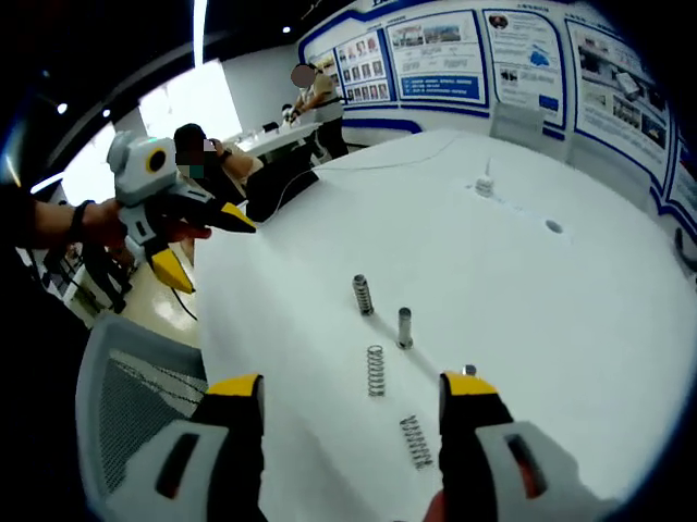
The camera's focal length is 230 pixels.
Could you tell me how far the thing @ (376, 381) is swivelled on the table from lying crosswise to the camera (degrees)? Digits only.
87
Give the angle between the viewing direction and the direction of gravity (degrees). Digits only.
49
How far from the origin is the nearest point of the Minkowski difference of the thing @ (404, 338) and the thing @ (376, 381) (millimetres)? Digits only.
17
